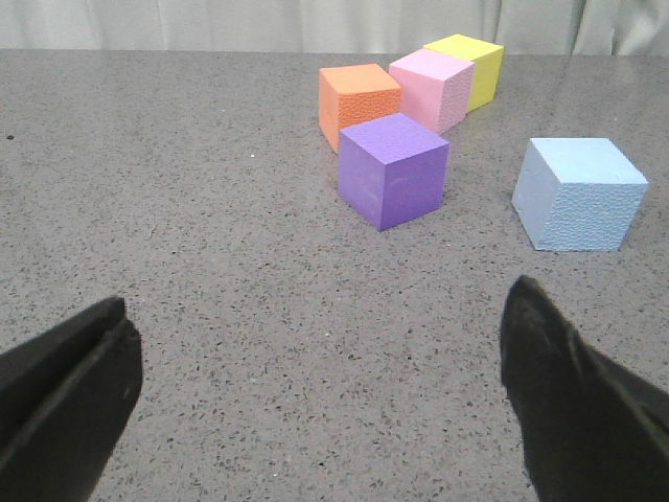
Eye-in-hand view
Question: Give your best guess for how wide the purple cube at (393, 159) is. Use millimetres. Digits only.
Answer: 82

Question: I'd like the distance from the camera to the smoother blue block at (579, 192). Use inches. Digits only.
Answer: 13.4

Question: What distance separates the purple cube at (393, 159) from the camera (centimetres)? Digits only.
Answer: 35.5

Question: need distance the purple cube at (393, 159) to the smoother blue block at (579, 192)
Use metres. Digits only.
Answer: 0.124

